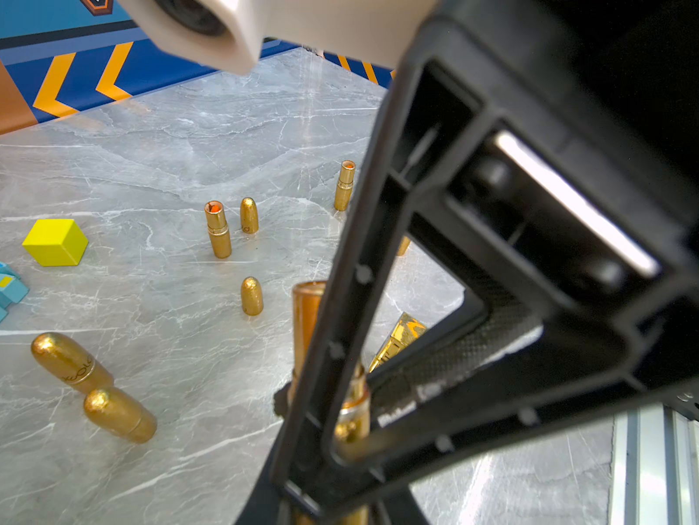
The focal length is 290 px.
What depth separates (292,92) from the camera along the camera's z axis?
537 mm

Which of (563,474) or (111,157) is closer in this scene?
(563,474)

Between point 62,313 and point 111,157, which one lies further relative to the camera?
point 111,157

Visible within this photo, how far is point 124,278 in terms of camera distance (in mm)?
265

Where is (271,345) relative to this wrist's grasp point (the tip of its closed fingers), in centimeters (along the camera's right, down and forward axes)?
(-6.4, 2.0, 16.1)

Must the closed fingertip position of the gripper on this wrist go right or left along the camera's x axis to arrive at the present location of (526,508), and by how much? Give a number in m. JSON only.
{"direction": "right", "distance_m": 0.135}

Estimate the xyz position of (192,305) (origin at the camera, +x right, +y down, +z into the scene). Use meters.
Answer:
(-0.145, 0.037, 0.263)

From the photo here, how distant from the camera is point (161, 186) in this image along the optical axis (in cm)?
34.0

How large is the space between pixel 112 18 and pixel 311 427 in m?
0.606

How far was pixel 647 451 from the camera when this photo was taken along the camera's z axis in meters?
0.274

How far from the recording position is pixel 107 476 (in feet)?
0.607

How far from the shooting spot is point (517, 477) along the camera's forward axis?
0.786ft

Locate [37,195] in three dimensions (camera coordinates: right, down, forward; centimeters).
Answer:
(-34.0, -6.8, 29.8)

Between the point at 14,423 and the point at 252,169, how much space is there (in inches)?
12.31

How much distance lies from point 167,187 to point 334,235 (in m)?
0.208

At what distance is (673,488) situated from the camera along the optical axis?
0.261 meters

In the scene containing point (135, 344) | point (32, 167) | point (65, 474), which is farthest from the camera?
point (32, 167)

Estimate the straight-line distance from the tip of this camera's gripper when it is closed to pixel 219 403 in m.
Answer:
0.167

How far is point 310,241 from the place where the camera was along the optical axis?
33.5 centimetres

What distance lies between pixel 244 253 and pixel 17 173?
28.0cm

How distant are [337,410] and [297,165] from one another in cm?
39.2

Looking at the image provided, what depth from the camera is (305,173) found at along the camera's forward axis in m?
0.405

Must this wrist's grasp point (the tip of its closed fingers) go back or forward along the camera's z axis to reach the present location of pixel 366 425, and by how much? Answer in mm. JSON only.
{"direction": "back", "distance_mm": 27}

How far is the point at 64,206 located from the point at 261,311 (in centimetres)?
24.6

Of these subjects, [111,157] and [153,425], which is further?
[111,157]

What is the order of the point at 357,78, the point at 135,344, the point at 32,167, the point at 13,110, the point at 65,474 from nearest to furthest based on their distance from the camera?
the point at 65,474 < the point at 135,344 < the point at 32,167 < the point at 13,110 < the point at 357,78

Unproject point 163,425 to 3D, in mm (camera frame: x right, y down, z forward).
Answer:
(-136, 110, 208)
